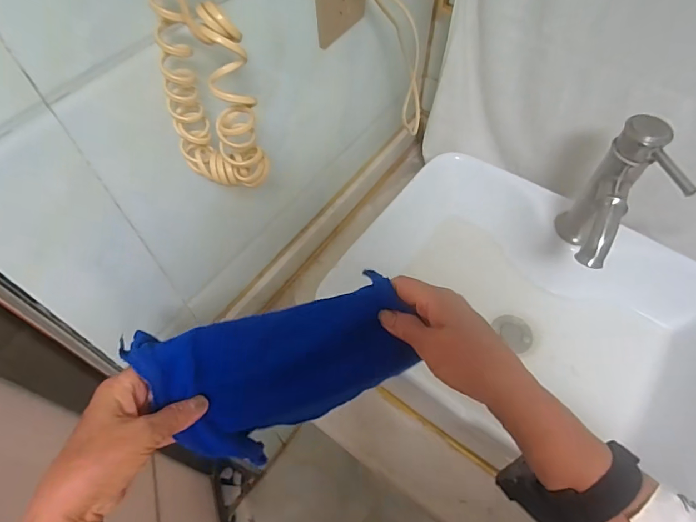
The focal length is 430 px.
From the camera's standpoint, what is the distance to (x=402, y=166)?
86.9cm

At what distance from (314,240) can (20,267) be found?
449 mm

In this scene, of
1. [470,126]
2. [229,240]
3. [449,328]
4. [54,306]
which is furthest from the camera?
[470,126]

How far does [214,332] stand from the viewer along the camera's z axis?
14.90 inches

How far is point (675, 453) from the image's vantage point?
491mm

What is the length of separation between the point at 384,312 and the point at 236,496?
1111 mm

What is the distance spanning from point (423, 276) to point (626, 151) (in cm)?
31.3

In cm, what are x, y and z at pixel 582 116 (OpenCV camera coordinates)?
(33.4, -20.6, 61.9)

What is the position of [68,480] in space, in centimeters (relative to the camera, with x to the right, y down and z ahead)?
(-17.9, 14.0, 27.8)

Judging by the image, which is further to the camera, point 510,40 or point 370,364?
point 510,40

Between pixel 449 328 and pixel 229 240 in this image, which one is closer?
pixel 449 328

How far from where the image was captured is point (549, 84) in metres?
0.62

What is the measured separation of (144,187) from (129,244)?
5.9cm

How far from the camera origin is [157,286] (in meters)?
0.48

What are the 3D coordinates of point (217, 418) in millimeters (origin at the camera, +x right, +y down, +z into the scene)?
(-112, 135, 372)

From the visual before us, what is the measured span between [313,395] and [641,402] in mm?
446

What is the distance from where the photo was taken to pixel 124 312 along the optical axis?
1.503 feet

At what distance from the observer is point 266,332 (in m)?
0.39

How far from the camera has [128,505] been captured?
2.263ft

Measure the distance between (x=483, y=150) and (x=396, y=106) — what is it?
17.2 centimetres

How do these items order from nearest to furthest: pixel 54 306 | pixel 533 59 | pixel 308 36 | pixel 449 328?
pixel 449 328, pixel 54 306, pixel 308 36, pixel 533 59

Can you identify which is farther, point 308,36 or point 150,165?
point 308,36

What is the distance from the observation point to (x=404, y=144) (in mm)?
848
